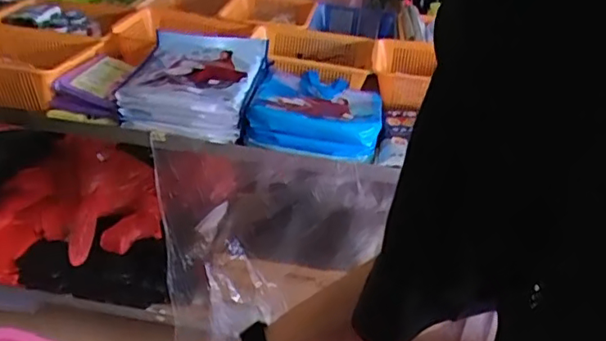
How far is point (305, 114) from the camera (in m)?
1.319
